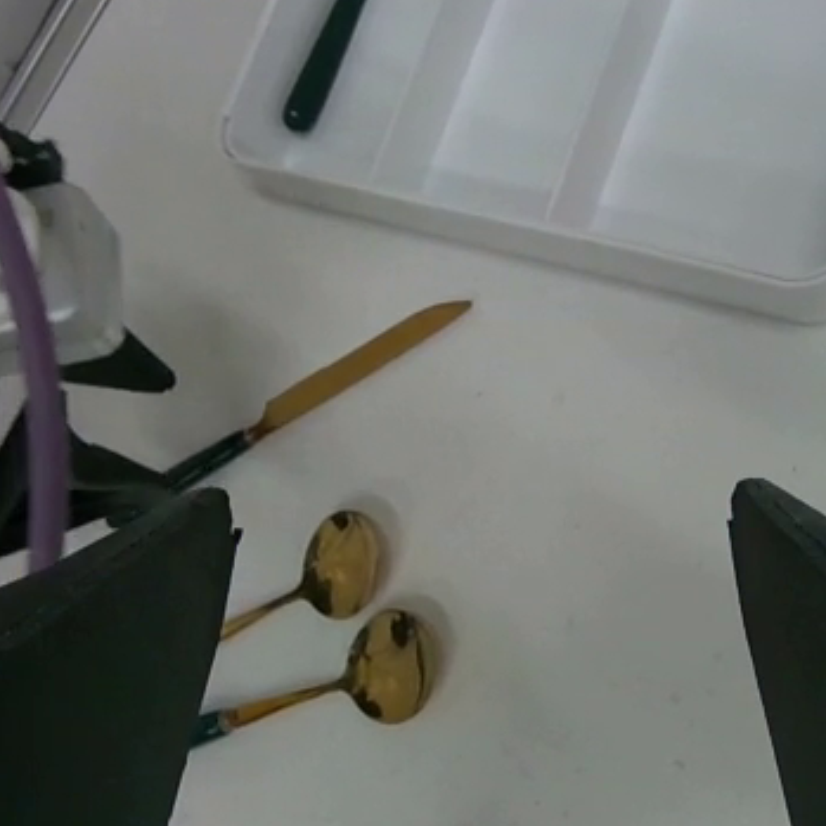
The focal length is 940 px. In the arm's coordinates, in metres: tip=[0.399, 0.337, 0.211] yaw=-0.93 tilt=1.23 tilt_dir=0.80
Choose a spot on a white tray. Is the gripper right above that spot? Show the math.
White tray: pixel (654, 34)
Going straight down, the gripper lands at: (727, 600)
Offset right in the image ≈ -0.007 m
Offset up in the image ≈ 0.212 m
Image right, in the arm's axes = (cos(yaw), sin(yaw)) = (cos(-0.93), sin(-0.93)) = (0.598, -0.802)
Image up, in the arm's axes = (-sin(yaw), cos(yaw)) = (0.802, 0.598)
Move = offset right · image right + offset up · image up = -0.007 · (0.598, -0.802) + 0.212 · (0.802, 0.598) = (0.166, 0.132) m
Target = tip + move = (0.399, 0.337) + (0.166, 0.132) = (0.565, 0.469) m
Length of the move = √(0.166² + 0.132²) = 0.212 m
Lined up (within 0.02 m)? 0.212 ≥ 0.02, so no
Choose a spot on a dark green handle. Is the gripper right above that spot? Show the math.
Dark green handle: pixel (315, 79)
Going straight down, the gripper lands at: (727, 600)
Offset right in the image ≈ -0.159 m
Offset up in the image ≈ 0.235 m
Image right, in the arm's axes = (cos(yaw), sin(yaw)) = (cos(-0.93), sin(-0.93)) = (0.598, -0.802)
Image up, in the arm's axes = (-sin(yaw), cos(yaw)) = (0.802, 0.598)
Move = offset right · image right + offset up · image up = -0.159 · (0.598, -0.802) + 0.235 · (0.802, 0.598) = (0.093, 0.268) m
Target = tip + move = (0.399, 0.337) + (0.093, 0.268) = (0.492, 0.605) m
Length of the move = √(0.093² + 0.268²) = 0.284 m
Lined up (within 0.02 m)? 0.284 ≥ 0.02, so no
